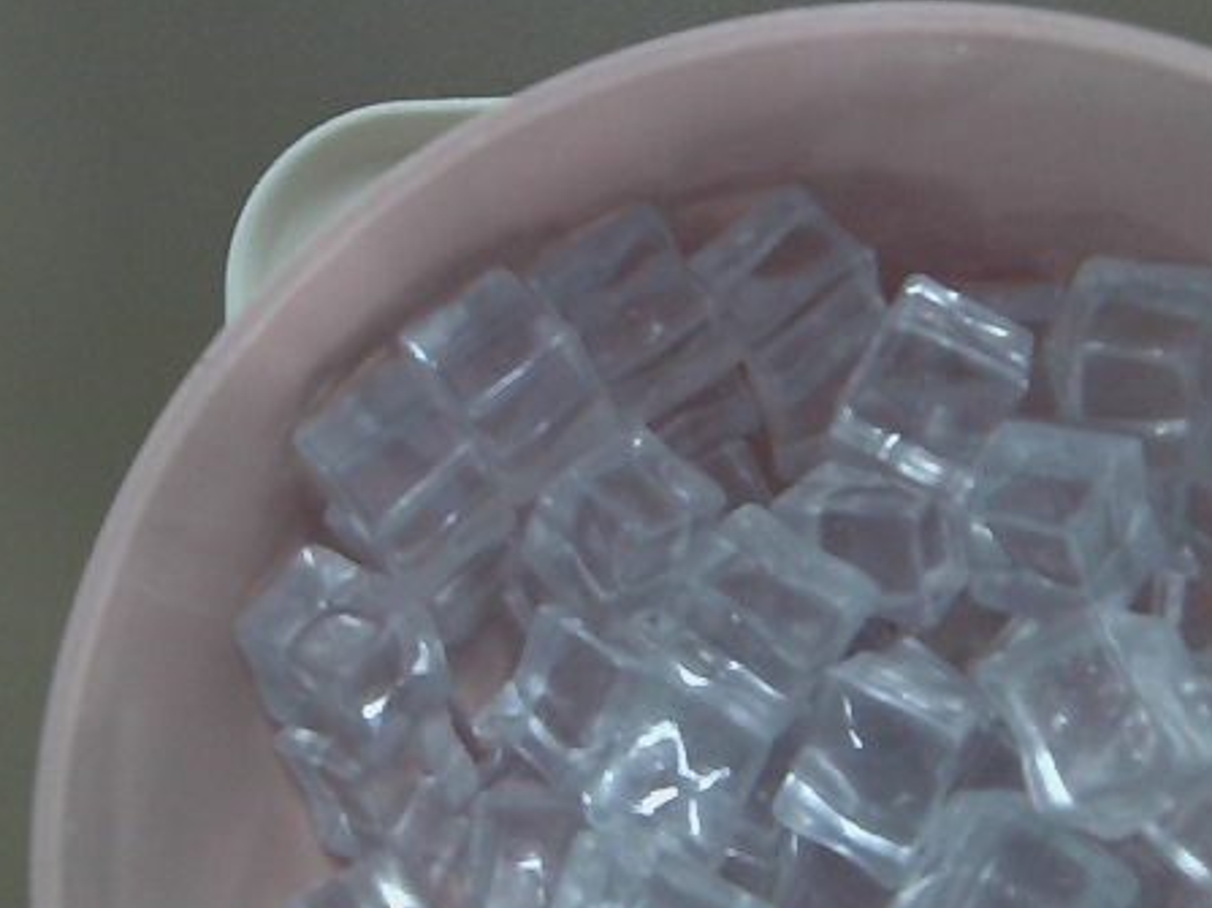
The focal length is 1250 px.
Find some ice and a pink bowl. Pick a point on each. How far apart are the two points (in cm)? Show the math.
Ice: at (939, 378), depth ≈ 18.0 cm
Pink bowl: at (988, 142), depth ≈ 16.7 cm
Difference in the image plane ≈ 3.1 cm
Depth difference = 18.0 - 16.7 = 1.3 cm
Distance = √(difference in the image plane² + depth difference²) = √(3.1² + 1.3²) = 3.4 cm
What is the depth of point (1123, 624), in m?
0.173
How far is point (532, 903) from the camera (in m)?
0.176
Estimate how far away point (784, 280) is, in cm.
18.5
